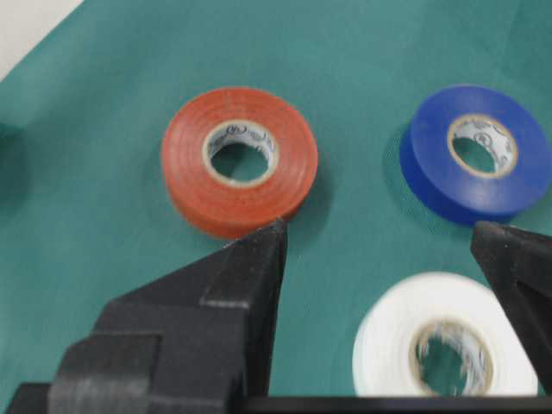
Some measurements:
(1) Which is farther out, the point at (x=291, y=29) or the point at (x=68, y=186)?
Solution: the point at (x=291, y=29)
(2) Checking: how far is the point at (x=35, y=25) from my camera right now?
Solution: around 309 millimetres
(3) Is the point at (x=398, y=133) less than 130 millimetres away from where the picture was taken? Write 1 for yes and 0 for no.
Solution: 0
